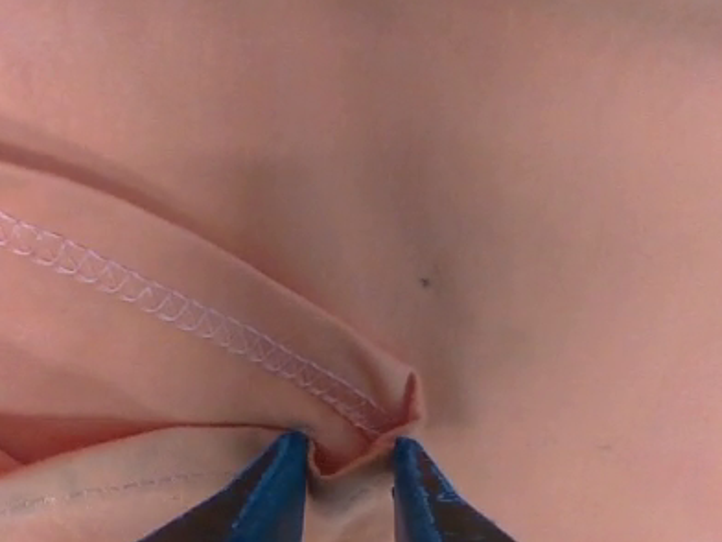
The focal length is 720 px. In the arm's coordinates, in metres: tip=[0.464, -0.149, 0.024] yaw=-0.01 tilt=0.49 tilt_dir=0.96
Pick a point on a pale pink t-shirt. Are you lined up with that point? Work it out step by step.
Pale pink t-shirt: pixel (586, 205)
Where the gripper would land: (344, 443)
Gap right in the image ≈ 0.052 m
Gap up in the image ≈ 0.047 m
Image right, in the arm's axes = (cos(yaw), sin(yaw)) = (cos(-0.01), sin(-0.01)) = (1.000, -0.010)
Image up, in the arm's axes = (-sin(yaw), cos(yaw)) = (0.010, 1.000)
Move = gap right × image right + gap up × image up = 0.052 × (1.000, -0.010) + 0.047 × (0.010, 1.000) = (0.052, 0.046) m
Goal = tip + move = (0.464, -0.149) + (0.052, 0.046) = (0.516, -0.103) m
Distance to move = √(0.052² + 0.046²) = 0.069 m
Lined up (within 0.02 m)? 0.069 ≥ 0.02, so no
